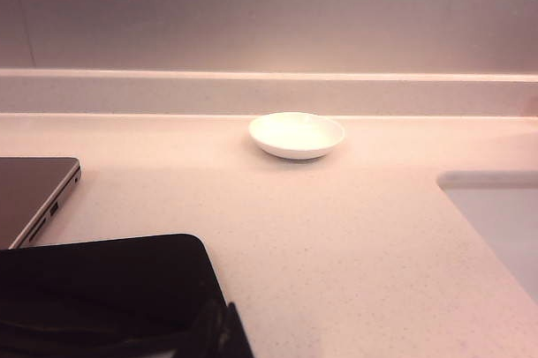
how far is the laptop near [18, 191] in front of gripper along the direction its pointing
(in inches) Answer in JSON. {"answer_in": 7.1}
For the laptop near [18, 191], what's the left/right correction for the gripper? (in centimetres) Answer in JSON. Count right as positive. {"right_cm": -17.5}
